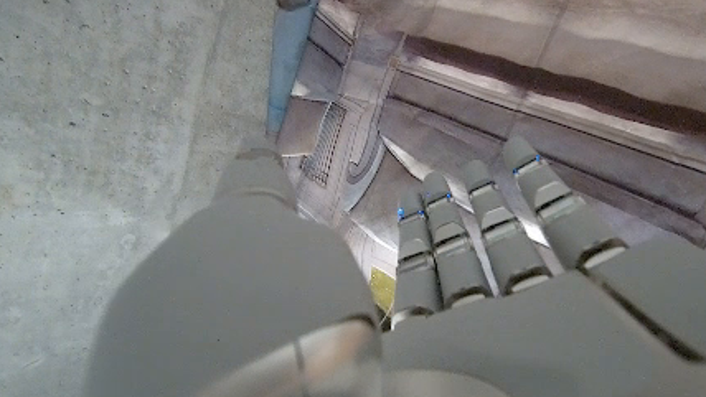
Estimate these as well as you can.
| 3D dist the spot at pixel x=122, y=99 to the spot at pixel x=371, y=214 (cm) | 57.2 |
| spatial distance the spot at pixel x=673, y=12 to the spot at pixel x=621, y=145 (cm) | 17.3 |
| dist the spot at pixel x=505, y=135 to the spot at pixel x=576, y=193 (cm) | 14.9 |
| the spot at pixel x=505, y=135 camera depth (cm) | 58.2 |
